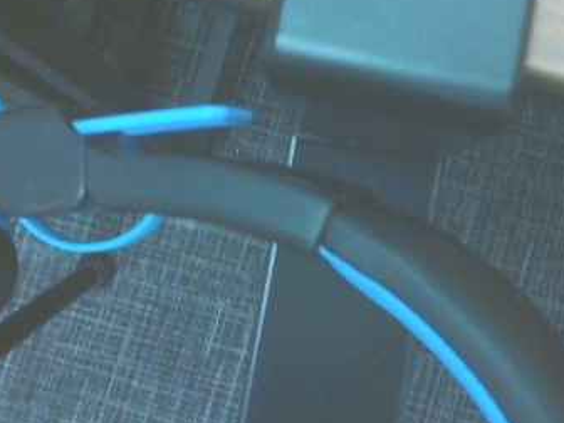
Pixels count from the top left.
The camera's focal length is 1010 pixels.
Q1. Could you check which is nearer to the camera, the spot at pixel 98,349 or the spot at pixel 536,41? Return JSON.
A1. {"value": "spot at pixel 536,41"}

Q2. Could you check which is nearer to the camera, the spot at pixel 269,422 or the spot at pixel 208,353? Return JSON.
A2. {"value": "spot at pixel 269,422"}

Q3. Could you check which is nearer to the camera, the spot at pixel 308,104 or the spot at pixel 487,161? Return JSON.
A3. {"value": "spot at pixel 308,104"}

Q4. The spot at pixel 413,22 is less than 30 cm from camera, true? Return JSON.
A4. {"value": true}

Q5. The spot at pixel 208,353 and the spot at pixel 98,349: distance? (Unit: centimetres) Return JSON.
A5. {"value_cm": 10.1}

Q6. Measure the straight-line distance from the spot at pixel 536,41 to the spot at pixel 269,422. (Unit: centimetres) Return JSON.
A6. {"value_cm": 12.9}

